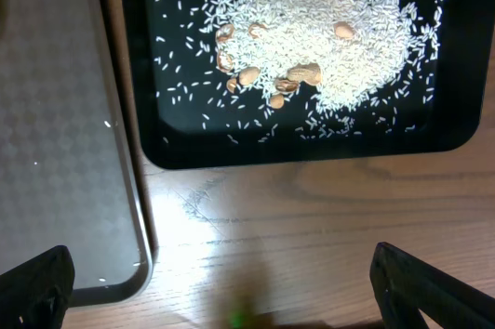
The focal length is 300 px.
The remaining forward travel before the fingers are even with the black tray at x=180, y=146 is 18.8 centimeters.
The arm's lateral step to align the jaws with the black tray at x=180, y=146 is 3.4 centimeters to the left.
